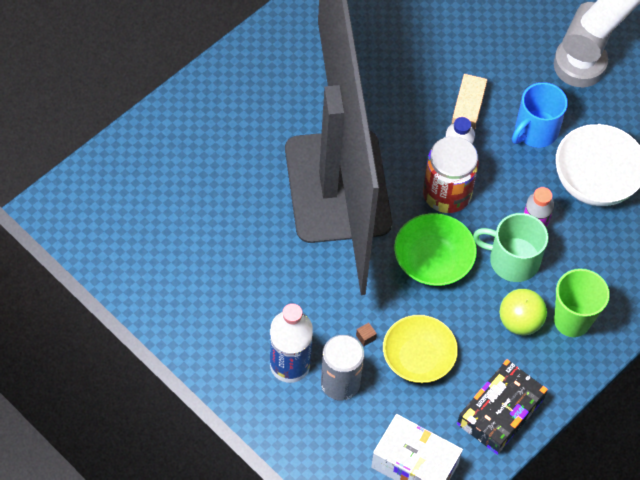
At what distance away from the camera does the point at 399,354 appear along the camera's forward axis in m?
2.898

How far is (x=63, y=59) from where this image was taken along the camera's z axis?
3937 millimetres

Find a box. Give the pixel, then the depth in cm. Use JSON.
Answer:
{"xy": [470, 99], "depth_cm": 310.2}

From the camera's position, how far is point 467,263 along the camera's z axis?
296.1 centimetres

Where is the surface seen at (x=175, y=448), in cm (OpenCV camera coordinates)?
(-23.0, 33.1, 273.1)

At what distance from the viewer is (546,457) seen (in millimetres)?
3498

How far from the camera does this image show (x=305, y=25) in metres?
3.229

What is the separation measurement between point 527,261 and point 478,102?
13.63 inches

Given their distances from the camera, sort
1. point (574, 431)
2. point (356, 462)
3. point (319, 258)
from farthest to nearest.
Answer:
1. point (574, 431)
2. point (319, 258)
3. point (356, 462)

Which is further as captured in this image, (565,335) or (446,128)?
(446,128)

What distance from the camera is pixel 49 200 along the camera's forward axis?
3026mm

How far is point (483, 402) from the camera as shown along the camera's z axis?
9.239ft

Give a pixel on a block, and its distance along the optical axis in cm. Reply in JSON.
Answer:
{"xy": [366, 334], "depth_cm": 289.1}

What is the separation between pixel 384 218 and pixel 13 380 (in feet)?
2.760

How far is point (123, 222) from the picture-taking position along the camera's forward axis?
300.9 cm

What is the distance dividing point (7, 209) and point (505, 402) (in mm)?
931

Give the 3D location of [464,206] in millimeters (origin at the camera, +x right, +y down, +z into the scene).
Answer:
(255, -59, 3034)

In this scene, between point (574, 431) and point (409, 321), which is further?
point (574, 431)

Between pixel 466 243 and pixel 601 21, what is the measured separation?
46.2 cm
